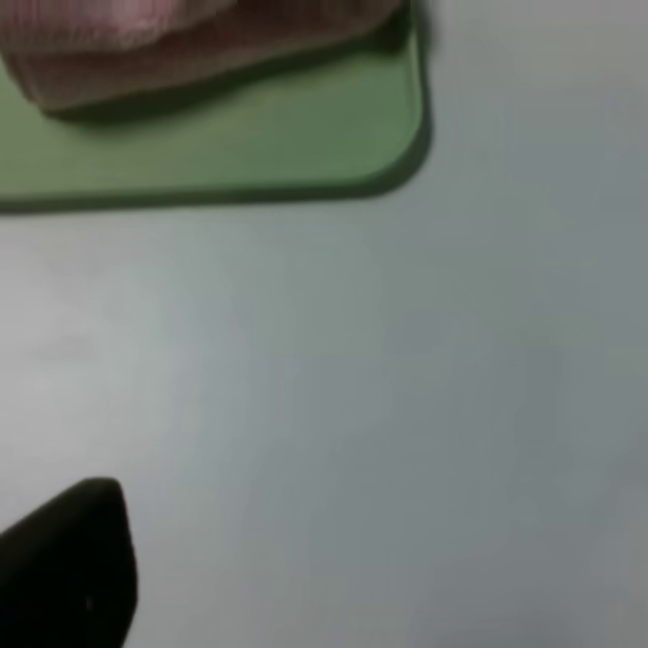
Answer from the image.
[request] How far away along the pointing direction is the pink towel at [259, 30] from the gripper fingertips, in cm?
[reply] 21.7 cm
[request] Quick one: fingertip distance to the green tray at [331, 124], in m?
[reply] 0.230 m
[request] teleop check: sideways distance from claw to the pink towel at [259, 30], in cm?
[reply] Left: 6.7 cm
